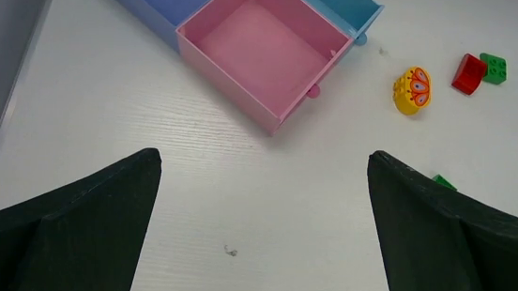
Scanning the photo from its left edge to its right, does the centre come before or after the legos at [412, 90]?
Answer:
before
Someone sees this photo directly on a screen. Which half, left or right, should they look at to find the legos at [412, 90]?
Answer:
right
